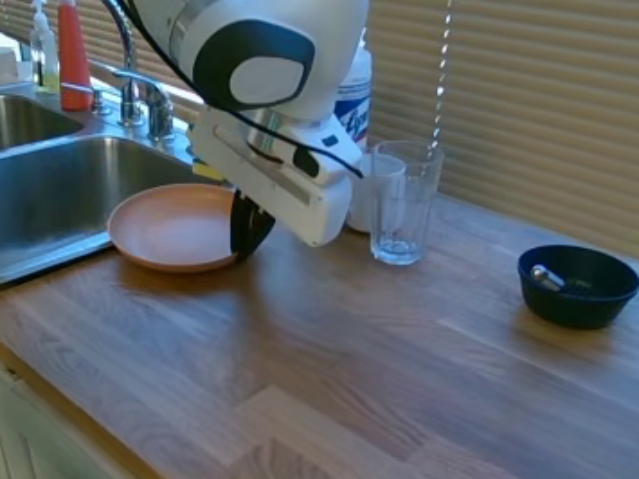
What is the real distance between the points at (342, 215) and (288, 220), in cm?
5.9
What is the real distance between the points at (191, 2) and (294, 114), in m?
0.137
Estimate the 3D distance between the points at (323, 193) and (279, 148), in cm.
6.0
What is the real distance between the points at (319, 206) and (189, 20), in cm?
21.3
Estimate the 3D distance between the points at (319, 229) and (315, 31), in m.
0.191
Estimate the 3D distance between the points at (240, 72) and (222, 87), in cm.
1.9
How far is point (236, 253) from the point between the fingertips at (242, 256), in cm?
1.5
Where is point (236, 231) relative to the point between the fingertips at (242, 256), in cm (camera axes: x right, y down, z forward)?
-0.5, -2.6, -3.0
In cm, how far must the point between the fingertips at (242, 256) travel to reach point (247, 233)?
4.8
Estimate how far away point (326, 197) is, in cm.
68.5
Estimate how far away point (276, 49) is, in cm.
56.8
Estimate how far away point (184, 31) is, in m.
0.575
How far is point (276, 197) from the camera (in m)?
0.737
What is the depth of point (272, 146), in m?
0.682
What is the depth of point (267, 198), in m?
0.746
